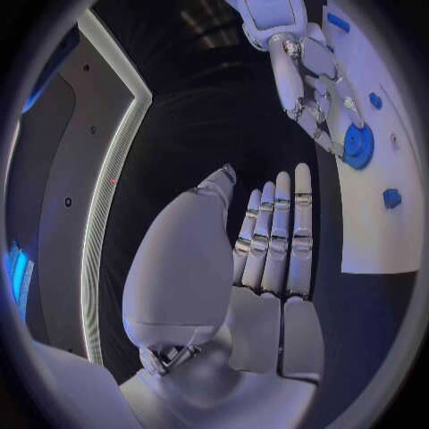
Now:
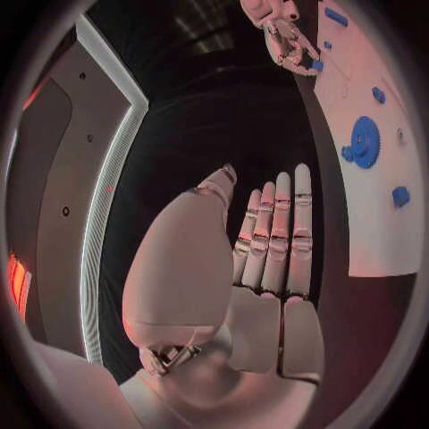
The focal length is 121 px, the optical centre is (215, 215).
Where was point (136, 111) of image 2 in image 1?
[139, 103]
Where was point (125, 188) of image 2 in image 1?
[127, 180]
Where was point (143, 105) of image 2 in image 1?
[146, 97]
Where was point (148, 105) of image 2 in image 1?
[152, 97]
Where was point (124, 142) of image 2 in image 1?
[127, 135]
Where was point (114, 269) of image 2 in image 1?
[115, 260]
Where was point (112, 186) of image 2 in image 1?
[114, 178]
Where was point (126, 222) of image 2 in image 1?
[128, 214]
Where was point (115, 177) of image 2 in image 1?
[117, 169]
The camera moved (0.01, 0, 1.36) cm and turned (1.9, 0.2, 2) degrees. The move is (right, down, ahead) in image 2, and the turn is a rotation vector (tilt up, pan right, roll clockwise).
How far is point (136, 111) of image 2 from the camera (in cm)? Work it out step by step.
In image 1: (139, 103)
Lens distortion: too large to triangulate
Depth by eye: about 105.6 cm
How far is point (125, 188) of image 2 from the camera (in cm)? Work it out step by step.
In image 1: (127, 180)
Lens distortion: too large to triangulate
Depth by eye: about 85.7 cm
